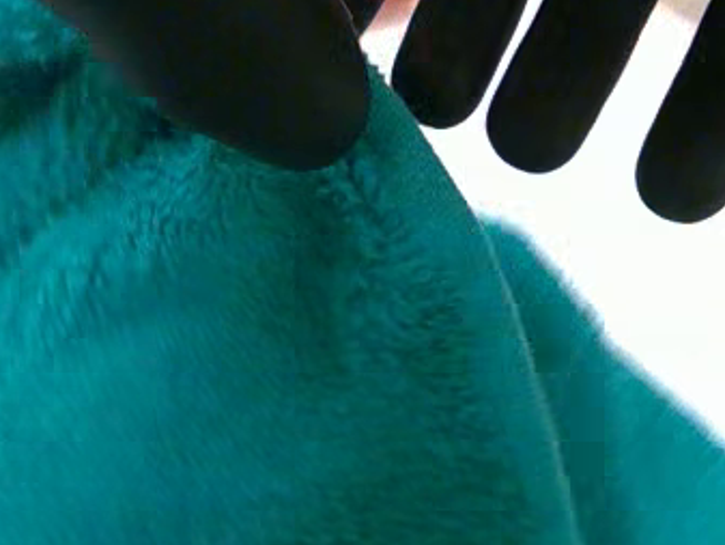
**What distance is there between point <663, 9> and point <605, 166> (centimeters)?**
33.0 cm

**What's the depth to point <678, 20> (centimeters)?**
62.8 cm

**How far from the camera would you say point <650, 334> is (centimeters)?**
29.5 cm

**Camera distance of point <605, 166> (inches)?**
15.1 in

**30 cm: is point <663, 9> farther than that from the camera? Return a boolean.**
true

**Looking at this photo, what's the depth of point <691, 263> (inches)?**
13.3 in

